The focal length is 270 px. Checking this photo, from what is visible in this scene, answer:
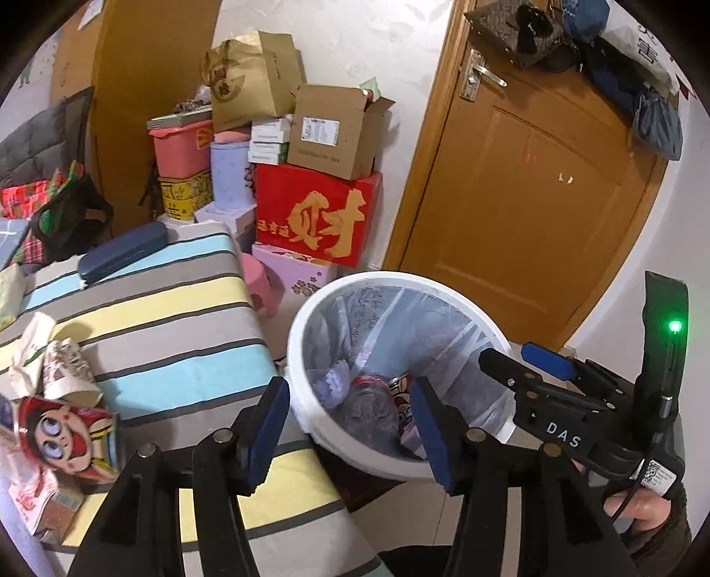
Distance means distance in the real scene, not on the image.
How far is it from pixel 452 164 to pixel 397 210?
0.260 metres

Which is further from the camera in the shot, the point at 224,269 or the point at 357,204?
the point at 357,204

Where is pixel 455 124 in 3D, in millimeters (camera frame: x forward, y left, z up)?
(620, -302, 547)

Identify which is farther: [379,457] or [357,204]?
[357,204]

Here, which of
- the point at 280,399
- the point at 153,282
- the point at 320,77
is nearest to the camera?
the point at 280,399

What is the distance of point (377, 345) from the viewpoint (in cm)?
38.2

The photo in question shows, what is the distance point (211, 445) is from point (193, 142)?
39.30 inches

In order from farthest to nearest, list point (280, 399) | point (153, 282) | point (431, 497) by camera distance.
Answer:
point (431, 497)
point (153, 282)
point (280, 399)

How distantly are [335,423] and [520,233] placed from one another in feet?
2.889

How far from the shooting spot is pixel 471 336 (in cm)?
31.2

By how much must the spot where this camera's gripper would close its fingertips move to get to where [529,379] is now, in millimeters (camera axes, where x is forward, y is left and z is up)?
(4, -105, -5)

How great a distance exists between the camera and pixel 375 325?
1.201 ft

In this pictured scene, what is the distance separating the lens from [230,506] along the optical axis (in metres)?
0.048

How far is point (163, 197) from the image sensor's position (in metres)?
0.803

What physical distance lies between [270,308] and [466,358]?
28.37 inches

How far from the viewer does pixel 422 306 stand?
34.1 cm

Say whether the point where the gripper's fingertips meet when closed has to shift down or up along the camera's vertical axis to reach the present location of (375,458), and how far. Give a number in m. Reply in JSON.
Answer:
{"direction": "down", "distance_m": 0.067}

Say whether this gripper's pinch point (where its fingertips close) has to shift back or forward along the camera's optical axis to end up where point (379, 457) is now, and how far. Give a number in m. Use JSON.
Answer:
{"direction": "forward", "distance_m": 0.039}

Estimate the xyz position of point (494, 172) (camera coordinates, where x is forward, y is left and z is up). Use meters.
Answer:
(0.672, -0.432, 0.421)

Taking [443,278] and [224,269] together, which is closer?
[224,269]

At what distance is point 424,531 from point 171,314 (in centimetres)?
71.8

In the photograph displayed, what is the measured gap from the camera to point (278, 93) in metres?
0.563

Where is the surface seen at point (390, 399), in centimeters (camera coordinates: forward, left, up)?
(27.3, -4.0, -9.2)

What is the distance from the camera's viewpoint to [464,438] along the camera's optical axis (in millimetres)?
73

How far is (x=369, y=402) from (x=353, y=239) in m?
0.671

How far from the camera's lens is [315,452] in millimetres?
177

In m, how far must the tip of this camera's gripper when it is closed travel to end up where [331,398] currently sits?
0.114
